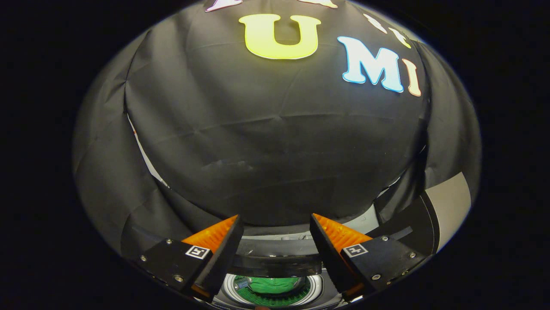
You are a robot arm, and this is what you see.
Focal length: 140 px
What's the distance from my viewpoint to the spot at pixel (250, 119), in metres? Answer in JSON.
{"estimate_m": 0.516}
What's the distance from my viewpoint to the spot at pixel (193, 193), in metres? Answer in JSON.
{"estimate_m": 0.603}
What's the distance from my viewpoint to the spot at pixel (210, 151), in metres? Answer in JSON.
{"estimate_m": 0.529}
